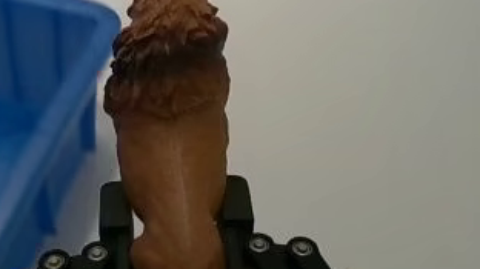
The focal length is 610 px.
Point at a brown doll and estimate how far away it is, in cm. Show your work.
Position in the image: (166, 91)
Edge pixels: (117, 142), (227, 145)
Size in the image = sqrt((227 - 117)**2 + (145 - 142)**2) = 110 px
Physical size ~ 2.9 cm
Depth = focal length * physical size / size in the image = 610 * 2.9 / 110 = 16.1 cm
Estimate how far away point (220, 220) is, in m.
0.15
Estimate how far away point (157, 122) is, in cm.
15.8
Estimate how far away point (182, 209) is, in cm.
15.0
